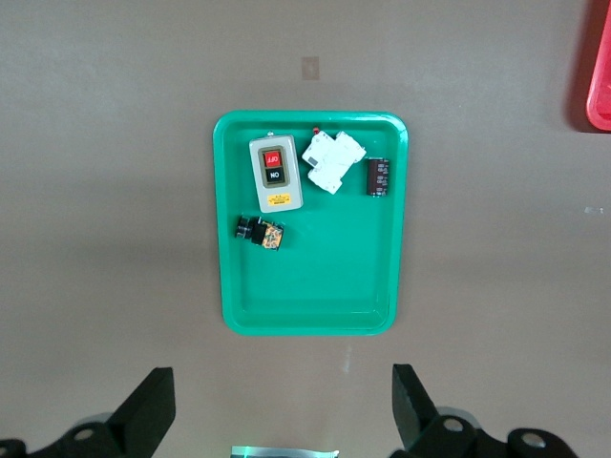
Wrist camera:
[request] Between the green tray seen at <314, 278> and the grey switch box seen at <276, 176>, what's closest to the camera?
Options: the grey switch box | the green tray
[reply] the grey switch box
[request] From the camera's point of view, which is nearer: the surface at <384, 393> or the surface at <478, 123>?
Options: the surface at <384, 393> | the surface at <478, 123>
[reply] the surface at <478, 123>
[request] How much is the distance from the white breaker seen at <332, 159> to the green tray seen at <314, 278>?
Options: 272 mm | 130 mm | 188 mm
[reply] 188 mm
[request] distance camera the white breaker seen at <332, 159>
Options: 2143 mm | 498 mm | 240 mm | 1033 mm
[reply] 498 mm
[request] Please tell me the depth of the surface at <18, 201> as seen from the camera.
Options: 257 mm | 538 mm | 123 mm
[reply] 538 mm
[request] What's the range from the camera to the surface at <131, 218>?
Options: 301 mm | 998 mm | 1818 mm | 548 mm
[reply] 548 mm
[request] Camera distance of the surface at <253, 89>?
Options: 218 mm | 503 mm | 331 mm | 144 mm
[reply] 503 mm
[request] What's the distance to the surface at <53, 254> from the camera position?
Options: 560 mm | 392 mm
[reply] 560 mm
